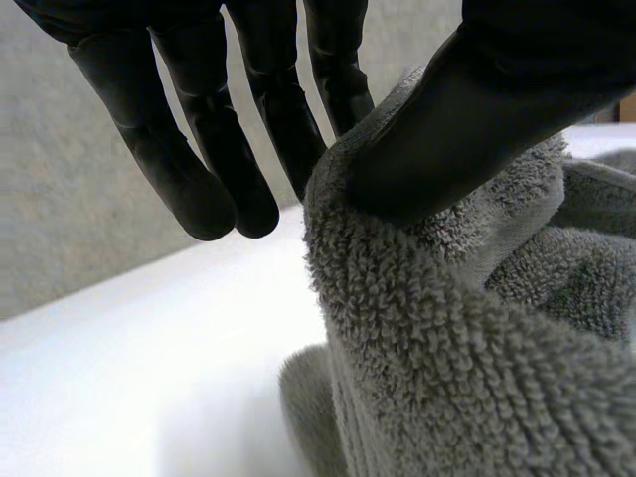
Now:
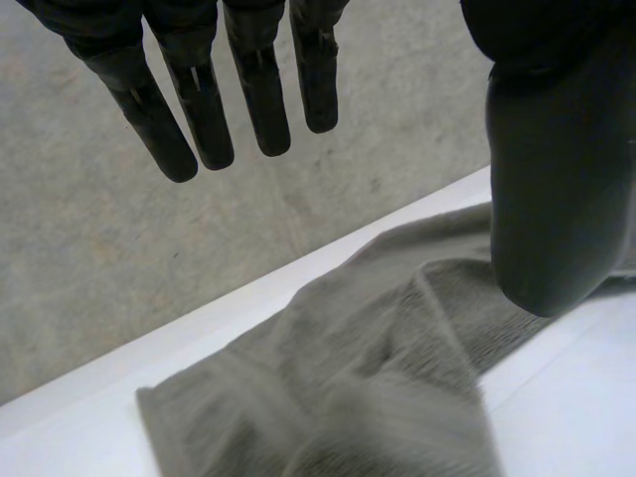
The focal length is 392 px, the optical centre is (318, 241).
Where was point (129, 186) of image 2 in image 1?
[63, 138]
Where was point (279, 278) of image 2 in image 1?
[220, 246]
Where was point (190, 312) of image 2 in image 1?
[128, 272]
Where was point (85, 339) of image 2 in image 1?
[15, 293]
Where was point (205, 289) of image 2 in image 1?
[144, 250]
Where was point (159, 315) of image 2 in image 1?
[95, 273]
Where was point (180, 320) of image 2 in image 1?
[116, 280]
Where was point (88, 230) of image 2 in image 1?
[17, 181]
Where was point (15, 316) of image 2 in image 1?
out of view
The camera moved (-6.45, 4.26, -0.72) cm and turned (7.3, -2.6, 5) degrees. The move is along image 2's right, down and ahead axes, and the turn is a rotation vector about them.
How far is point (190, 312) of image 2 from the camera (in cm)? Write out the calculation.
Match in image 1: (128, 272)
Lens distortion: small
Corrected for the turn = (128, 272) rotated by (-7.3, 2.6, -5) degrees = (151, 338)
Parallax in x = 151 - 190 = -39 px
Pixels from centre = 151 - 318 = -167 px
Depth = (focal length * move right - pixels from centre * move ahead) / parallax = (392 * (-6.45) - (-167) * (-0.72)) / (-39) = (-2528.4 - 120.24) / (-39) = -2648.64 / (-39) = 67.9 cm
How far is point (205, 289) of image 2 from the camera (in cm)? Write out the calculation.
Match in image 1: (144, 250)
Lens distortion: small
Corrected for the turn = (144, 250) rotated by (-7.3, 2.6, -5) degrees = (166, 314)
Parallax in x = 166 - 205 = -39 px
Pixels from centre = 166 - 318 = -152 px
Depth = (focal length * move right - pixels from centre * move ahead) / parallax = (392 * (-6.45) - (-152) * (-0.72)) / (-39) = (-2528.4 - 109.44) / (-39) = -2637.84 / (-39) = 67.6 cm
